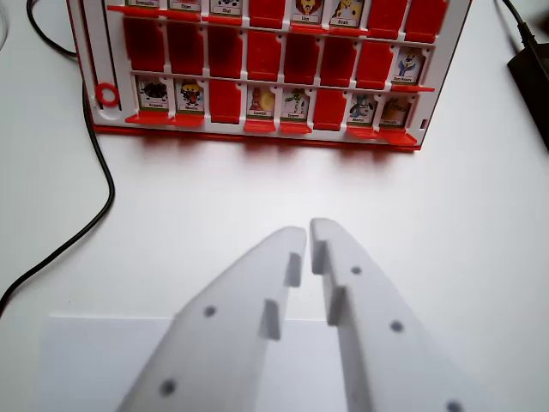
camera to point <33, 50> distance pls
I need it in inches. Answer: 11.5
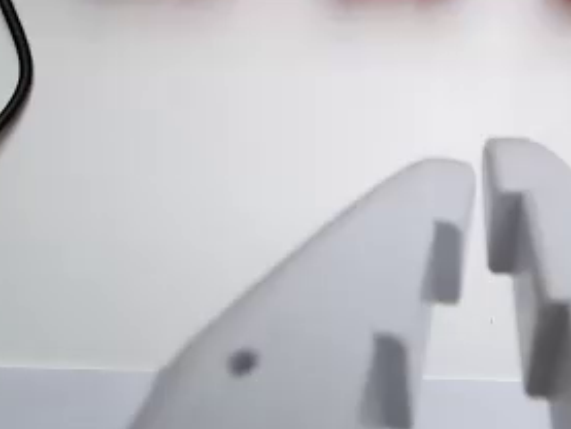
camera to point <3, 262> distance pls
I need it in inches. Answer: 10.8
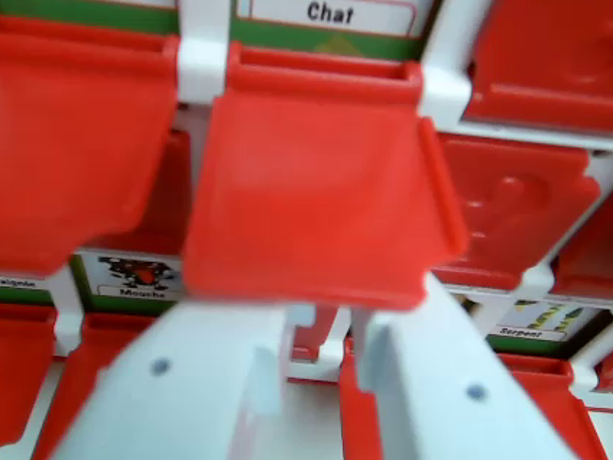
camera to point <317, 90> distance pls
I need it in inches. Answer: 2.5
